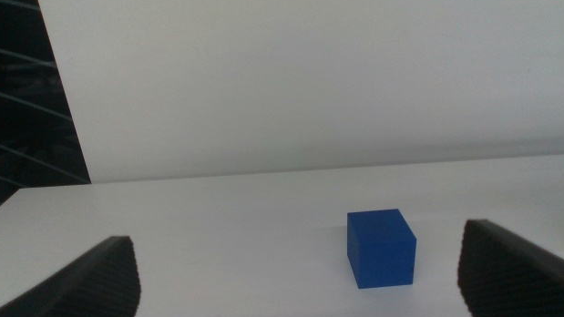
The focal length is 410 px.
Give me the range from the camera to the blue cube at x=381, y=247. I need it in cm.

35.4

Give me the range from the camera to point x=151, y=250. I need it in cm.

44.5

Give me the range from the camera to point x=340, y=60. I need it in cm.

57.6

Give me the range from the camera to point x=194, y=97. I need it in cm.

59.1

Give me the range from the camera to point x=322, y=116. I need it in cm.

61.0

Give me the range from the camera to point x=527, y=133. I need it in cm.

63.5

